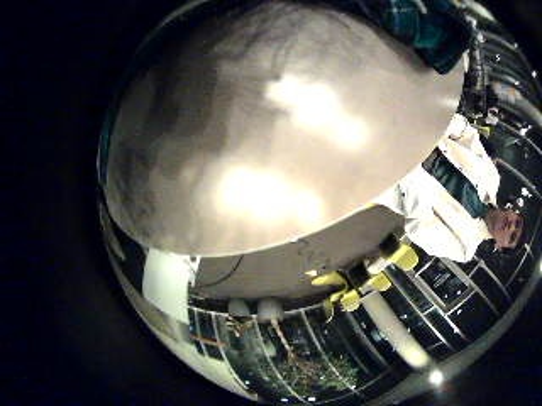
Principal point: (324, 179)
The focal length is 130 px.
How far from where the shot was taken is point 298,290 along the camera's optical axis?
1.89m

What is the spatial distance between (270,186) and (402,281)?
406.5 cm

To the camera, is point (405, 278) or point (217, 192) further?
point (405, 278)

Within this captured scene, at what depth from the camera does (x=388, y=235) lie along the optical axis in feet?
7.19

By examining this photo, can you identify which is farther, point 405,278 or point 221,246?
point 405,278

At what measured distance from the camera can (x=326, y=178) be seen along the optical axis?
0.09m

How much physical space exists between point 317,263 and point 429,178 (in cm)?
179.3

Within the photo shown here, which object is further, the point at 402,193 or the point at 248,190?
the point at 402,193

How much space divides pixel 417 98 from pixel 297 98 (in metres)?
0.12

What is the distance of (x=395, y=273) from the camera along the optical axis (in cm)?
259.1

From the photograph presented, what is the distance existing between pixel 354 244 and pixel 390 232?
886 millimetres

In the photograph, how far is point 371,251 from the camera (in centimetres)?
222.0

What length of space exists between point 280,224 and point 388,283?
3.18 m

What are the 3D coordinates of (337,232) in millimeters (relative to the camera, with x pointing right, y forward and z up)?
(148, 1415, -630)

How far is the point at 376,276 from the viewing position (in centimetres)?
218.4

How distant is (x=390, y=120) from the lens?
0.316 ft

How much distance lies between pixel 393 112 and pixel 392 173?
63mm

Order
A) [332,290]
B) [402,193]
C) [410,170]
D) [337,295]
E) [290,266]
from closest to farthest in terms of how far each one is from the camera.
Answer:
[410,170] < [402,193] < [290,266] < [337,295] < [332,290]

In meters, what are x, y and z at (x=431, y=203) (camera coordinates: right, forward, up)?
(0.355, 0.344, -0.084)

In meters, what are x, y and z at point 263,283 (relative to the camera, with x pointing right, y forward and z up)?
(-0.899, 1.389, -1.522)

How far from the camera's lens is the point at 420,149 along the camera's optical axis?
5.34 inches

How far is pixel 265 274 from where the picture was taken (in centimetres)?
130.3

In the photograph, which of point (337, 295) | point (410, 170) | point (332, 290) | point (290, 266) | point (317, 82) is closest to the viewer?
point (317, 82)
